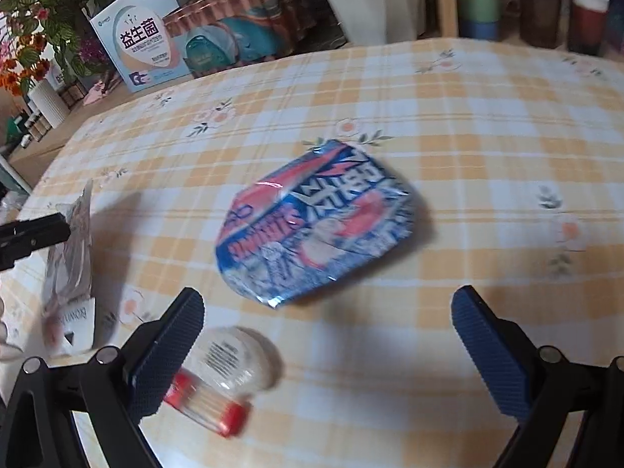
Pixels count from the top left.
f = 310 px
Operator: What distance is the blue snack bag from the camera at? A rough figure will do. Tell me briefly.
Robot: Approximately 18 cm.
Operator: How wide is the blue snack bag, for grasping purposes? A rough figure will do. Tell me briefly.
Robot: Probably around 12 cm.
